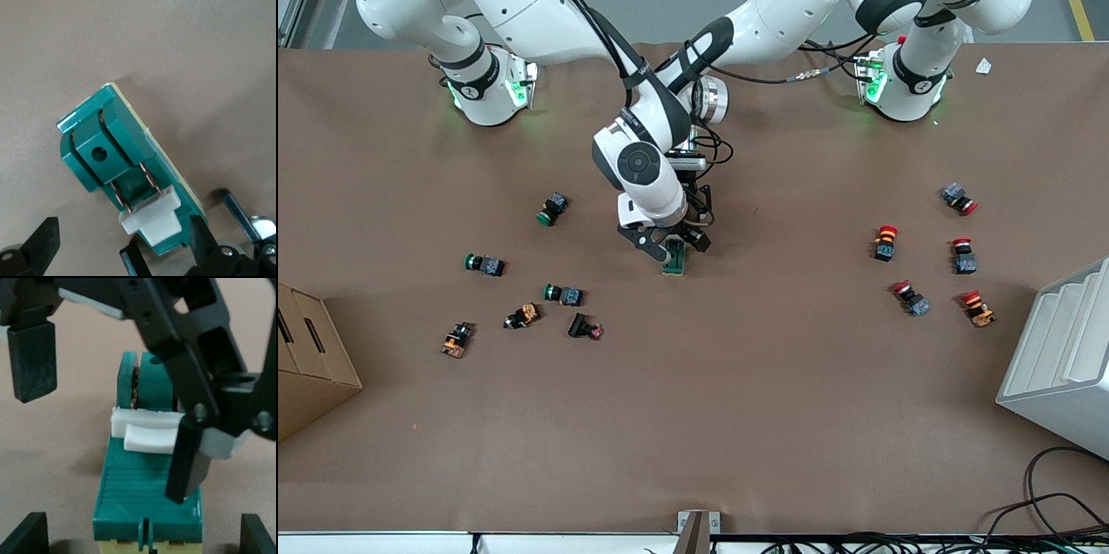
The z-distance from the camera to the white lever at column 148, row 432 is 14.4 cm.
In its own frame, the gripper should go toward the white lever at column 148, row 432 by 0.3 cm to the right and 5.4 cm up.
